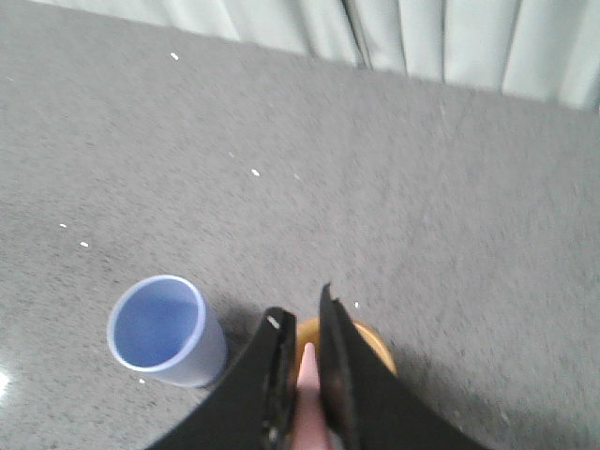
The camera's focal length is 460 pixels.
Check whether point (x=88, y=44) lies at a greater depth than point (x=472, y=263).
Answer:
Yep
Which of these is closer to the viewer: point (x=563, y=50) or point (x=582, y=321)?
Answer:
Point (x=582, y=321)
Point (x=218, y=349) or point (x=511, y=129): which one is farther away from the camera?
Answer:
Point (x=511, y=129)
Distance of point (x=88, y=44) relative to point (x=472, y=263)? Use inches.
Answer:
About 27.5 inches
